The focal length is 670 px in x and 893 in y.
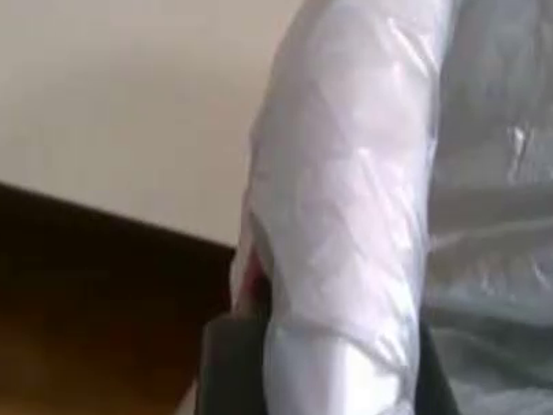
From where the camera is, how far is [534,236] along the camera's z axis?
0.206 meters

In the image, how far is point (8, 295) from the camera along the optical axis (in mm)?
472

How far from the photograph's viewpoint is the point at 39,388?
0.438 meters

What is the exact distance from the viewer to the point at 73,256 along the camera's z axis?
52.1 cm

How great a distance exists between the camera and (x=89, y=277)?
51.4 cm

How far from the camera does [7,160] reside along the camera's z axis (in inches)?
8.60

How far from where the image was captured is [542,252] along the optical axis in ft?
0.681

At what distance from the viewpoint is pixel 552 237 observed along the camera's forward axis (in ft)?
0.675

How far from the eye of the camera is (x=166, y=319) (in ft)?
1.719
